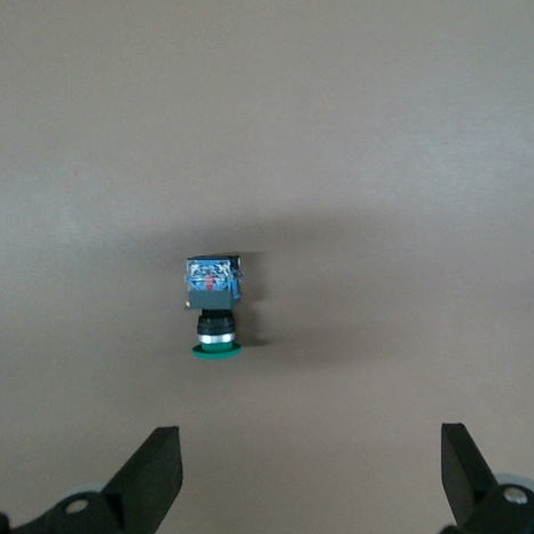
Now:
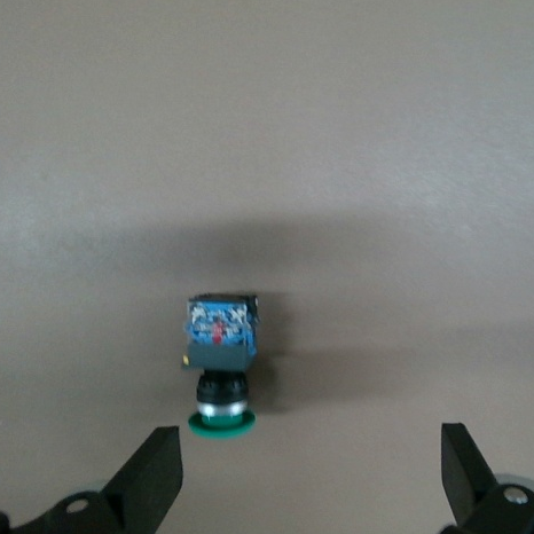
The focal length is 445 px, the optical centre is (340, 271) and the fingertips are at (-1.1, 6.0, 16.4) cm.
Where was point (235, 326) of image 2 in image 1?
[222, 276]
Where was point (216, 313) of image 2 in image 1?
[207, 267]
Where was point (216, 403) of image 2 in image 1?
[211, 334]
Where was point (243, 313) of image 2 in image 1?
[227, 266]
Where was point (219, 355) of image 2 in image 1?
[211, 298]
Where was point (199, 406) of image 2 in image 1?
[199, 337]
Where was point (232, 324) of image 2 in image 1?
[220, 275]
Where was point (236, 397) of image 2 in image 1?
[226, 329]
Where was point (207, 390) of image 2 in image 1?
[204, 324]
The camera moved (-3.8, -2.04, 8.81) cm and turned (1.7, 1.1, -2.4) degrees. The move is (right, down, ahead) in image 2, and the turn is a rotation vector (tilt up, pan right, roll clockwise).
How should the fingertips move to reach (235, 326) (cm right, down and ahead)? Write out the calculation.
In image 1: (222, 276)
Lens distortion: small
With the camera's turn undone = (222, 276) rotated by (-1.7, -1.1, 2.4) degrees = (212, 284)
Parallax in y = 284 − 326 = -42 px
Pixels from centre = 284 − 271 = 13 px
Depth = (focal length × move down − pixels from centre × move ahead) ÷ parallax = (445 × (-2.04) − 13 × 8.81) ÷ (-42) = (-907.8 − 114.53) ÷ (-42) = -1022.33 ÷ (-42) = 24.3 cm
Right of the camera = (x − centre x) × depth ÷ focal length = (235 − 340) × 24.3 ÷ 445 = -5.7 cm
Down from the camera = (y − centre y) × depth ÷ focal length = (326 − 271) × 24.3 ÷ 445 = 3.0 cm
From the fingertips = (right, down, depth) − fingertips = (-5.7, 3.0, 24.3) − (-1.1, 6.0, 16.4) = (-4.6, -3.0, 7.9) cm
If I closed now, would that point be between the fingertips? no
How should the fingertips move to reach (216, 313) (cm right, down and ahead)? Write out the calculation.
In image 1: (207, 267)
Lens distortion: small
With the camera's turn undone = (207, 267) rotated by (-1.7, -1.1, 2.4) degrees = (198, 274)
Parallax in y = 274 − 313 = -39 px
Pixels from centre = 274 − 271 = 3 px
Depth = (focal length × move down − pixels from centre × move ahead) ÷ parallax = (445 × (-2.04) − 3 × 8.81) ÷ (-39) = (-907.8 − 26.43) ÷ (-39) = -934.23 ÷ (-39) = 24.0 cm
Right of the camera = (x − centre x) × depth ÷ focal length = (216 − 340) × 24.0 ÷ 445 = -6.7 cm
Down from the camera = (y − centre y) × depth ÷ focal length = (313 − 271) × 24.0 ÷ 445 = 2.3 cm
From the fingertips = (right, down, depth) − fingertips = (-6.7, 2.3, 24.0) − (-1.1, 6.0, 16.4) = (-5.6, -3.7, 7.6) cm
If I closed now, would that point be between the fingertips? no
